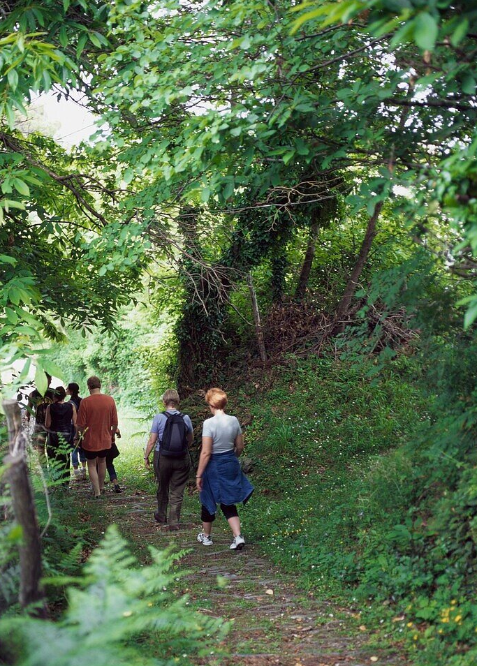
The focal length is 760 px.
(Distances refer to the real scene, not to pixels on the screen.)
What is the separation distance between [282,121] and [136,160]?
284 cm

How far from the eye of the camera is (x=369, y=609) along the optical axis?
21.8ft

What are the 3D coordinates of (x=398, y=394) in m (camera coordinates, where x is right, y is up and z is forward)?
(3.11, -1.19, 14.78)

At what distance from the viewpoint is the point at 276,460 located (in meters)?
13.4

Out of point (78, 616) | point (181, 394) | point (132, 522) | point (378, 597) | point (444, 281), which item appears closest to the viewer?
point (78, 616)

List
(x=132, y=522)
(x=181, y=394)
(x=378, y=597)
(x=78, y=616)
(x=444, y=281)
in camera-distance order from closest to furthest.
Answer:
(x=78, y=616), (x=378, y=597), (x=444, y=281), (x=132, y=522), (x=181, y=394)

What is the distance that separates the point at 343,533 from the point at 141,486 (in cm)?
740

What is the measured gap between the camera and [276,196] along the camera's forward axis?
39.8 feet

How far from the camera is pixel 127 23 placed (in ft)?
24.6

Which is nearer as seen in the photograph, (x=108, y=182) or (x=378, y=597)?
(x=378, y=597)

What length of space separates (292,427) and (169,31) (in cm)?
843

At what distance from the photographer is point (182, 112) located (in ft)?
31.6

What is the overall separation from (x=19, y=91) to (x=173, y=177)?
182 cm

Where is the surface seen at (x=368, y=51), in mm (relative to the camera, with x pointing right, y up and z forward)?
(1316, 2855, 7772)

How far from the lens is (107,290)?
463 inches

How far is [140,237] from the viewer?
11.4 m

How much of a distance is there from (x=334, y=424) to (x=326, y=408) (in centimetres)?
70

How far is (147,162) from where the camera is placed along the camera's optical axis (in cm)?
795

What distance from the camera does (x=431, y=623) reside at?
603 cm

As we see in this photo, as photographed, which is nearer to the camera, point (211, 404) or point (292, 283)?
point (211, 404)

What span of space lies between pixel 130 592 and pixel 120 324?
89.0 ft

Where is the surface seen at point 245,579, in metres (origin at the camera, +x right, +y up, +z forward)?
(0.07, -2.61, 7.98)

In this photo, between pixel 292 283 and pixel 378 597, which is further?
pixel 292 283
